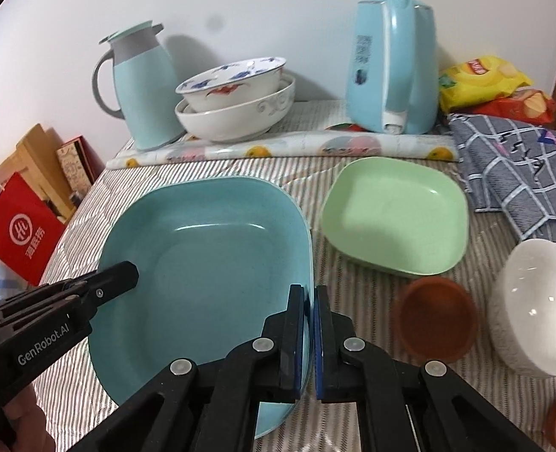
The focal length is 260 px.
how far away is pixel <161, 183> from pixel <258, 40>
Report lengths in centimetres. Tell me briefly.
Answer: The distance of pixel <258, 40> from pixel <161, 183> is about 30.5 cm.
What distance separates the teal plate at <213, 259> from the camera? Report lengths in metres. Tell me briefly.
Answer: The teal plate at <213, 259> is at a depth of 0.164 m.
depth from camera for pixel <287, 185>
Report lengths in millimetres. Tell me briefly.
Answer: Measured from the camera, pixel <287, 185> is 320 mm away.
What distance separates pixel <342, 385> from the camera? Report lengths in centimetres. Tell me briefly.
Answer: In camera coordinates, pixel <342, 385> has a depth of 6.2 cm.
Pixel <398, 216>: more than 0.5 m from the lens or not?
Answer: No
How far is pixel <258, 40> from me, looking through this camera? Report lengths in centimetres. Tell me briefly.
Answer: Pixel <258, 40> sits 39.2 cm from the camera.
